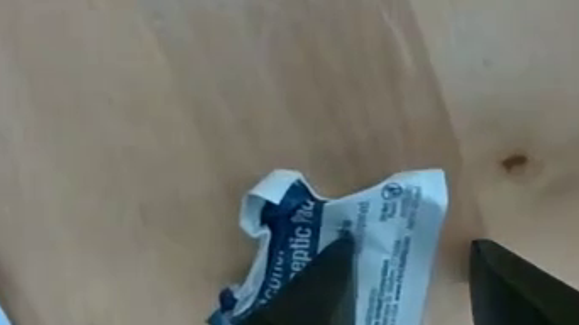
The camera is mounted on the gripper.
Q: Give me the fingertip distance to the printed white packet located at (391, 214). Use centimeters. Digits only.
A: 1.4
